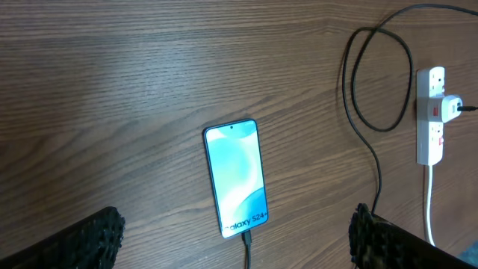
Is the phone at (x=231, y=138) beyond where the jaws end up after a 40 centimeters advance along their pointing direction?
no
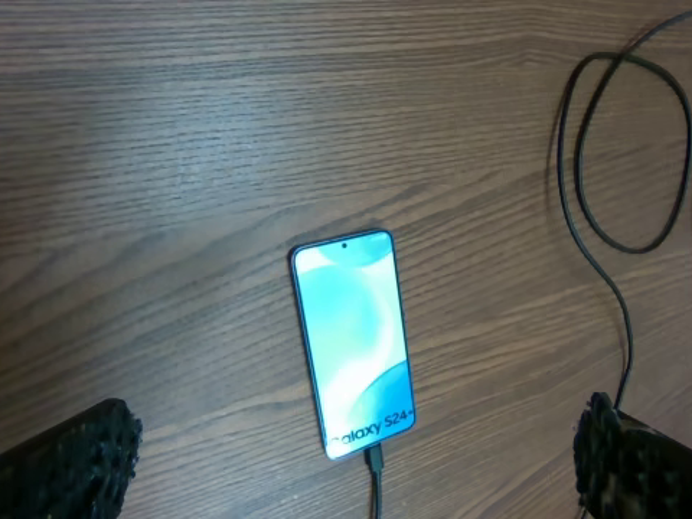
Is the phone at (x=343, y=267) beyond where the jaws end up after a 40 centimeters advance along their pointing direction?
no
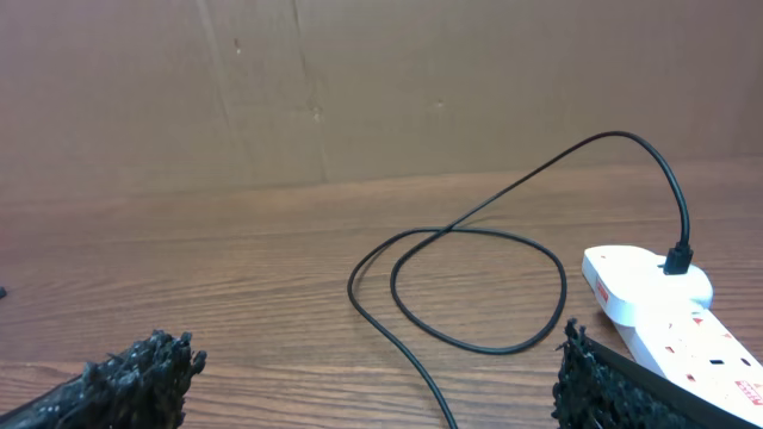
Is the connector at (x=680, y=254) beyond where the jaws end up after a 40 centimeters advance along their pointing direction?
no
